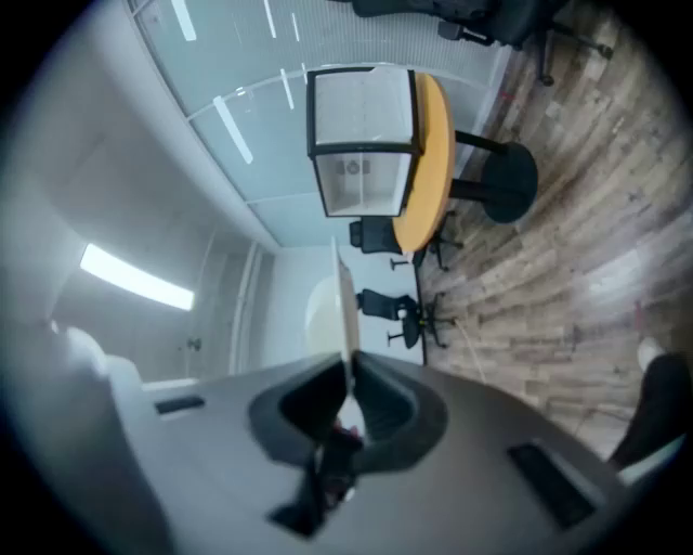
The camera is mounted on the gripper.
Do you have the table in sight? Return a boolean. True
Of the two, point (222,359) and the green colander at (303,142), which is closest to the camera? I can't spot any green colander.
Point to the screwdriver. This image doesn't seem to have a screwdriver in it.
